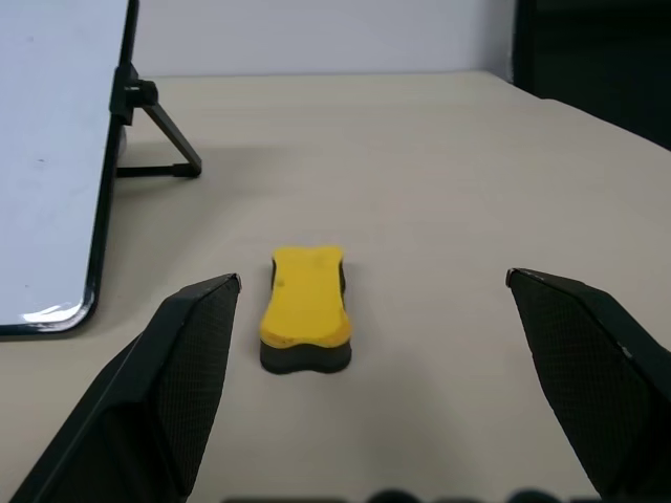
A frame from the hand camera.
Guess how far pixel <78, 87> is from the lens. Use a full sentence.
Pixel <78, 87> appears at a camera distance of 22.5 cm.
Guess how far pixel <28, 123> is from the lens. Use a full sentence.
Pixel <28, 123> appears at a camera distance of 22.0 cm.
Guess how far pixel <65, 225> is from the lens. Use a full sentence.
Pixel <65, 225> appears at a camera distance of 20.1 cm.
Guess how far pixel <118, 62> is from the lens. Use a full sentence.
Pixel <118, 62> appears at a camera distance of 22.6 cm.
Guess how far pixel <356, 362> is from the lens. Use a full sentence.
Pixel <356, 362> appears at a camera distance of 17.1 cm.
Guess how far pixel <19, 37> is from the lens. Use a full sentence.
Pixel <19, 37> appears at a camera distance of 23.6 cm.
